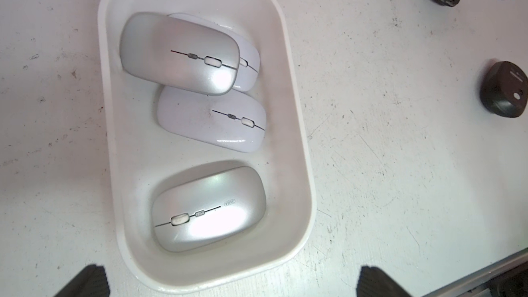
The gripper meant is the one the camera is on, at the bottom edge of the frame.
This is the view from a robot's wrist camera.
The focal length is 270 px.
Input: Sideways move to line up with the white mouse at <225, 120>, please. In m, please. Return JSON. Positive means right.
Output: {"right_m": -0.015}
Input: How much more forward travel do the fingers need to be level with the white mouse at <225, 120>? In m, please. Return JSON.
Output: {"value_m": 0.174}
